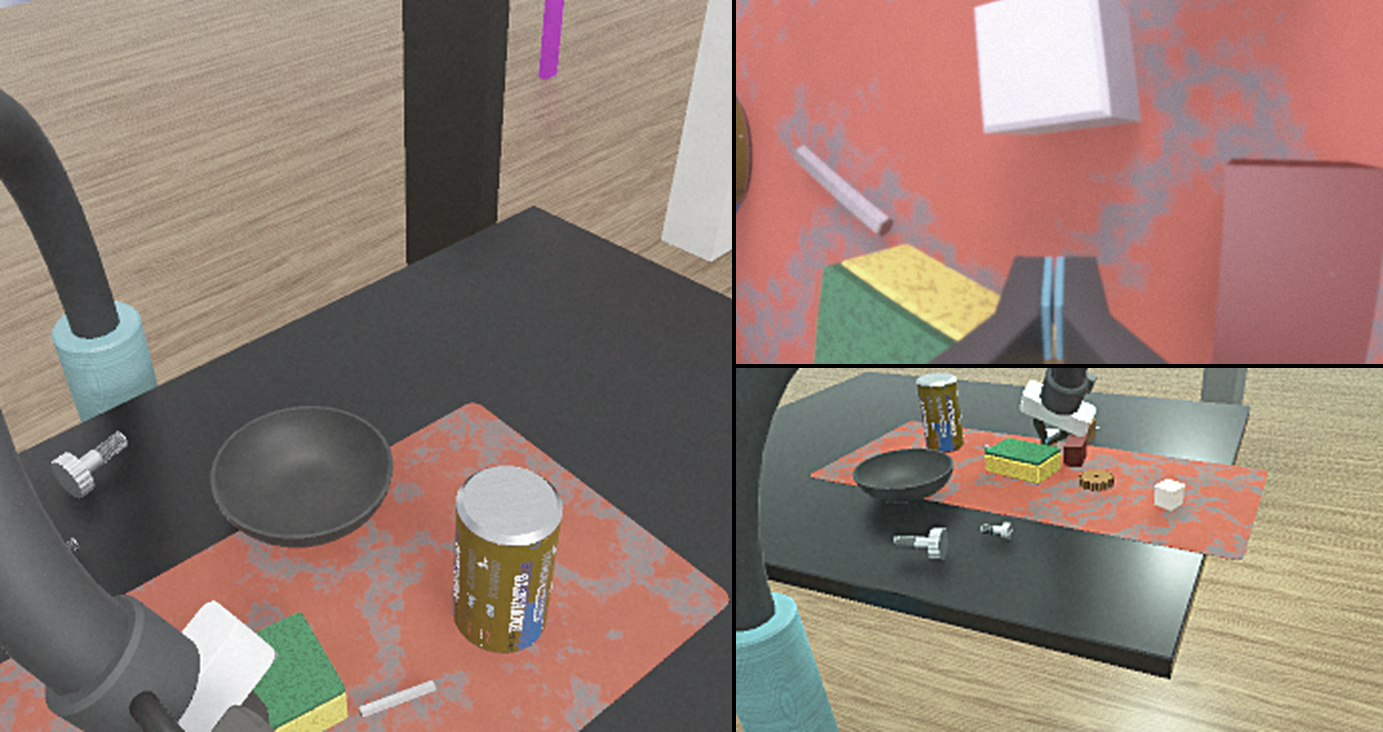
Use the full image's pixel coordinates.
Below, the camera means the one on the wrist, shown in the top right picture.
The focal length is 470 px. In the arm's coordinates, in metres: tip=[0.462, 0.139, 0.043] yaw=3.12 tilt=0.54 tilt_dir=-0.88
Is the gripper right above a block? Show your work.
Block: at (1056, 62)
Going straight down, the gripper lands at: (1093, 258)
Offset right in the picture ≈ 0.003 m
Offset up in the picture ≈ 0.047 m
Picture right, in the arm's axes = (cos(yaw), sin(yaw)) = (cos(3.12), sin(3.12)) = (-1.000, 0.022)
Picture up, in the arm's axes = (-sin(yaw), cos(yaw)) = (-0.022, -1.000)
Move = offset right · picture right + offset up · picture up = 0.003 · (-1.000, 0.022) + 0.047 · (-0.022, -1.000) = (-0.004, -0.047) m
Goal = tip + move = (0.462, 0.139) + (-0.004, -0.047) = (0.458, 0.092) m
Distance to move = √((-0.004)² + (-0.047)²) = 0.047 m
Lined up (within 0.02 m)? 0.047 ≥ 0.02, so no
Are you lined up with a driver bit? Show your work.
Driver bit: at (843, 191)
Going straight down, the gripper lands at: (1093, 258)
Offset right in the picture ≈ -0.086 m
Offset up in the picture ≈ 0.015 m
Picture right, in the arm's axes = (cos(yaw), sin(yaw)) = (cos(3.12), sin(3.12)) = (-1.000, 0.022)
Picture up, in the arm's axes = (-sin(yaw), cos(yaw)) = (-0.022, -1.000)
Move = offset right · picture right + offset up · picture up = -0.086 · (-1.000, 0.022) + 0.015 · (-0.022, -1.000) = (0.086, -0.017) m
Goal = tip + move = (0.462, 0.139) + (0.086, -0.017) = (0.548, 0.122) m
Distance to move = √(0.086² + (-0.017)²) = 0.088 m
Lined up (within 0.02 m)? 0.088 ≥ 0.02, so no
